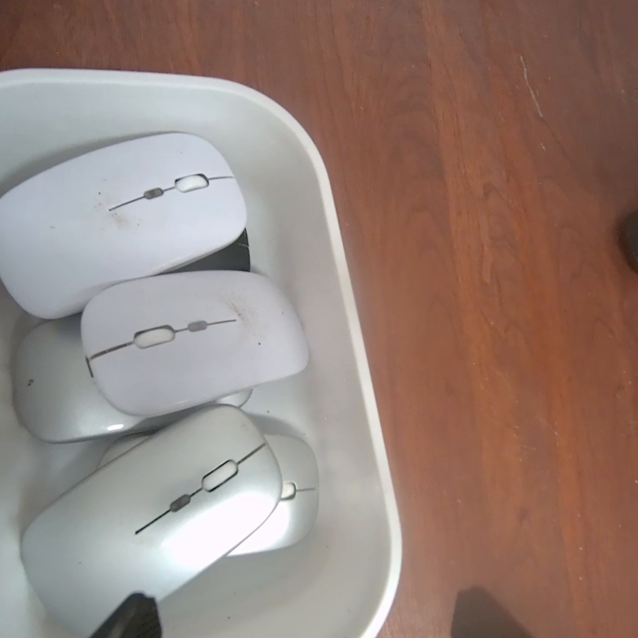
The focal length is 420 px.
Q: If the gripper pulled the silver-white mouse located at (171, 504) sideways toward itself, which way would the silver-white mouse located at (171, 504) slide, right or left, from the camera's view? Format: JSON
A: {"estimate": "right"}
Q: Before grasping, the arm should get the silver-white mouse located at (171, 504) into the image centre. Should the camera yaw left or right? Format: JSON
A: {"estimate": "left"}
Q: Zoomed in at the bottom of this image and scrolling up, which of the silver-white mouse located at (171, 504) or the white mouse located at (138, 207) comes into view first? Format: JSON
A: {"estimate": "the silver-white mouse"}
